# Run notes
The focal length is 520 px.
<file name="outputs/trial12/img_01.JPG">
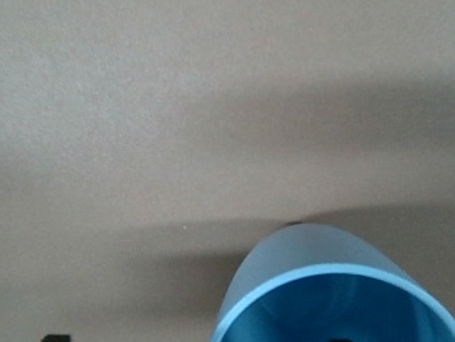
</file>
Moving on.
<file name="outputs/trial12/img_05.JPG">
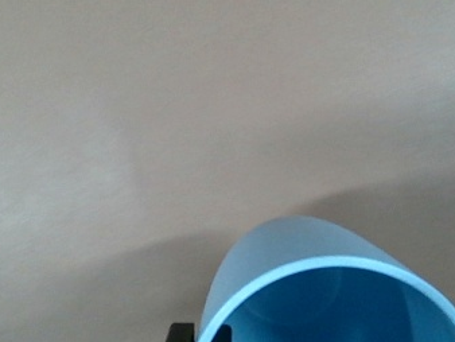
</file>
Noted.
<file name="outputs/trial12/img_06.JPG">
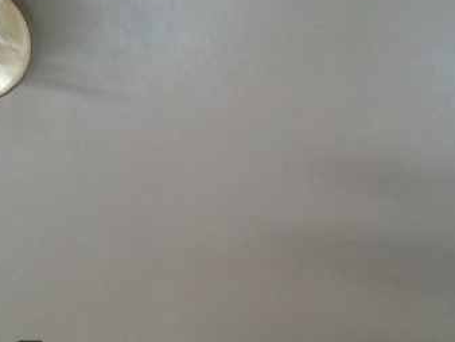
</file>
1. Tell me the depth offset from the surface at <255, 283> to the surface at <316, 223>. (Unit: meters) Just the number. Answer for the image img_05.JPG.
0.082
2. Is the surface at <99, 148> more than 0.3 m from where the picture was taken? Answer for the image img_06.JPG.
yes
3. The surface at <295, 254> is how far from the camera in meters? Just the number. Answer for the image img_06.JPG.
0.645
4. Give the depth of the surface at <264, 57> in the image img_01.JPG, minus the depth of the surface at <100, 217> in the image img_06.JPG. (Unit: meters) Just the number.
-0.410
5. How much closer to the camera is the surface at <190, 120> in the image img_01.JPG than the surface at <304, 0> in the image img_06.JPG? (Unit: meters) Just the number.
0.349
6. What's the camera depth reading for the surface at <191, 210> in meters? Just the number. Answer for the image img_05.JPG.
0.303
